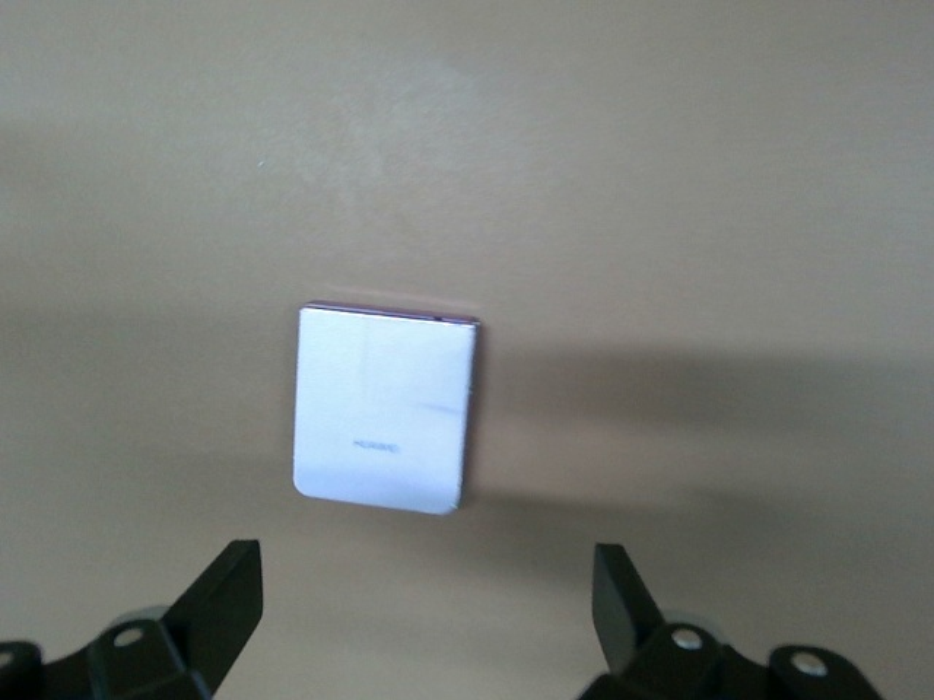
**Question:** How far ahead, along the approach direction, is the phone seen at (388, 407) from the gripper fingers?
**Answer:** Looking down the gripper's axis, the fingertips are behind the phone seen at (388, 407) by 7.7 centimeters.

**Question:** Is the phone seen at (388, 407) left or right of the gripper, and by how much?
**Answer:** The side offset from the fingertips to the phone seen at (388, 407) works out to 2.3 centimeters to the left.

